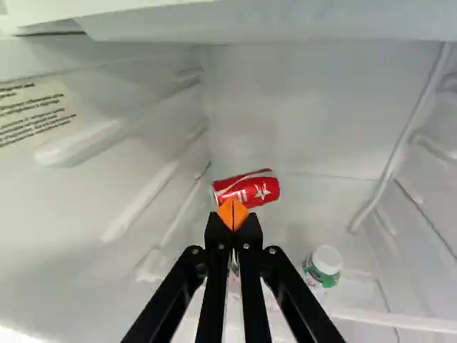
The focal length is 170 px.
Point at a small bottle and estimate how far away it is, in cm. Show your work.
Location: (327, 264)
Endpoints: (320, 286), (324, 244)
Span in pixels = √((324 - 320)² + (286 - 244)²) = 42 px
Real span ≈ 6.1 cm
Depth = focal length · real span / span in pixels = 170 · 6.1 / 42 = 24.7 cm
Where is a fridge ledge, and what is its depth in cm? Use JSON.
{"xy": [285, 21], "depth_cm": 7.1}
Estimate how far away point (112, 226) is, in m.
0.164
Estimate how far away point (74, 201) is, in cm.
12.8
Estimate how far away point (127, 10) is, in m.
0.067
